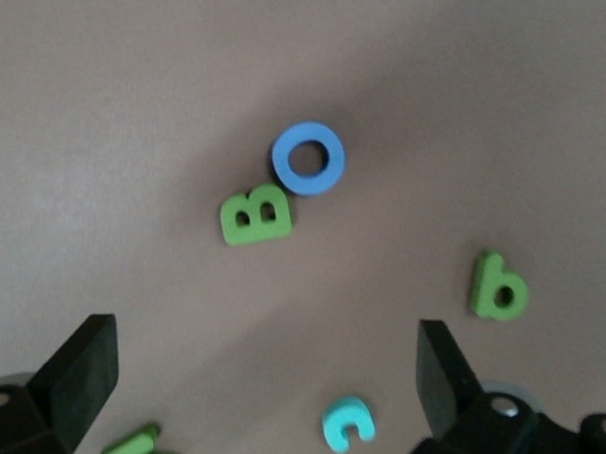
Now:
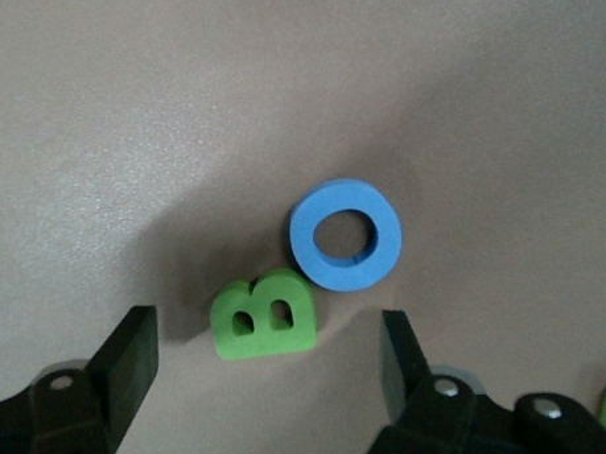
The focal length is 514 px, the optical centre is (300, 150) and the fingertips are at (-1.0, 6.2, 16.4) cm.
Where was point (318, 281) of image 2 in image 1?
[291, 188]
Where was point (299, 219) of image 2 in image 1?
[277, 148]
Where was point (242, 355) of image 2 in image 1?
[242, 241]
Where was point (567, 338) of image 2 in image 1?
[452, 223]
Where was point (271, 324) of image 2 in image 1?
[261, 218]
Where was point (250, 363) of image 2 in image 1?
[248, 247]
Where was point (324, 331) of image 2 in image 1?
[295, 225]
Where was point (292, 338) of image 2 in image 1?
[276, 228]
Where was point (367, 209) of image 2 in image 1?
[322, 140]
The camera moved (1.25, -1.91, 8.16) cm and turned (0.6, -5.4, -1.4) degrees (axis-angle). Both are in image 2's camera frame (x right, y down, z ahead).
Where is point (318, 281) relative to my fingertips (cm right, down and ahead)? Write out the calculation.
Match in image 1: (291, 188)
Lens distortion: small
Without the rotation = (291, 188) rotated by (-0.6, 5.4, 1.4) degrees = (339, 194)
Disparity in y = 194 − 281 = -87 px
Pixels from centre = 194 − 150 = 44 px
Depth = (focal length × move down − pixels from centre × move ahead) / disparity = (514 × (-1.91) − 44 × 8.16) / (-87) = (-981.74 − 359.04) / (-87) = -1340.78 / (-87) = 15.4 cm
Right of the camera = (x − centre x) × depth / focal length = (318 − 300) × 15.4 / 514 = 0.5 cm
Down from the camera = (y − centre y) × depth / focal length = (281 − 150) × 15.4 / 514 = 3.9 cm
Offset = (right, down, depth) − fingertips = (0.5, 3.9, 15.4) − (-1.0, 6.2, 16.4) = (1.5, -2.3, -1.0) cm
Between the fingers? no
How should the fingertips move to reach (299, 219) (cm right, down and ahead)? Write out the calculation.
Match in image 1: (277, 148)
Lens distortion: small
Without the rotation = (277, 148) rotated by (-0.6, 5.4, 1.4) degrees = (325, 153)
Disparity in y = 153 − 219 = -66 px
Pixels from centre = 153 − 150 = 3 px
Depth = (focal length × move down − pixels from centre × move ahead) / disparity = (514 × (-1.91) − 3 × 8.16) / (-66) = (-981.74 − 24.48) / (-66) = -1006.22 / (-66) = 15.2 cm
Right of the camera = (x − centre x) × depth / focal length = (299 − 300) × 15.2 / 514 = 0.0 cm
Down from the camera = (y − centre y) × depth / focal length = (219 − 150) × 15.2 / 514 = 2.0 cm
Offset = (right, down, depth) − fingertips = (0.0, 2.0, 15.2) − (-1.0, 6.2, 16.4) = (1.0, -4.2, -1.2) cm
Between the fingers? no
